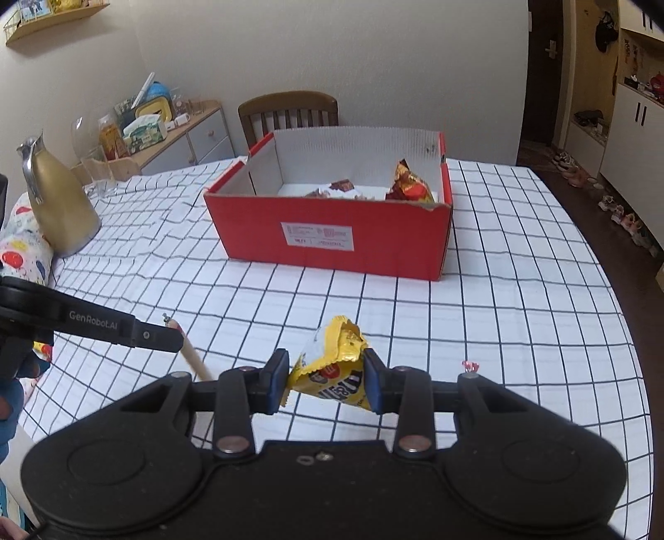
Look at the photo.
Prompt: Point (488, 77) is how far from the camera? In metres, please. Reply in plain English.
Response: Point (488, 77) has a depth from the camera of 0.855 metres.

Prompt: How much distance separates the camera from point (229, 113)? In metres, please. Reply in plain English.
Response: Seen from the camera, point (229, 113) lies at a depth of 1.139 metres.

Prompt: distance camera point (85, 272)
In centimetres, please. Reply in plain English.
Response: Seen from the camera, point (85, 272) lies at a depth of 44.9 centimetres.

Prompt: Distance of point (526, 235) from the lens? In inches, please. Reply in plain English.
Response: From where the picture was taken, point (526, 235) is about 14.6 inches away.

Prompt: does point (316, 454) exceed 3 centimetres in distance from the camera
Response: Yes.

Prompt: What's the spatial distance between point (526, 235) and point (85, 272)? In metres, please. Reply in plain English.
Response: The distance of point (526, 235) from point (85, 272) is about 0.742 metres.

